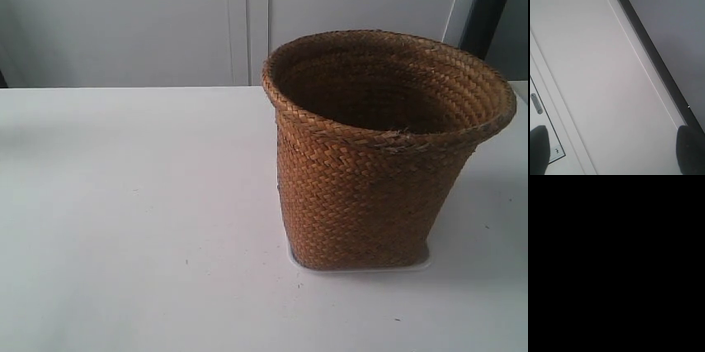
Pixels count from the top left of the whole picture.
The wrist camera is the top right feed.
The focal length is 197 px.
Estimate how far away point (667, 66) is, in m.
1.19
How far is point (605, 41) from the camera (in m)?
1.32
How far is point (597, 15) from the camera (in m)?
1.35
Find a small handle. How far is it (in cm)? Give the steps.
Location: (536, 103)
Edges: (532, 93), (541, 113)
Span in pixels = sqrt((541 - 532)**2 + (113 - 93)**2) = 22 px
Actual span ~ 14.6 cm
Depth = focal length * actual span / span in pixels = 197 * 14.6 / 22 = 130.7 cm
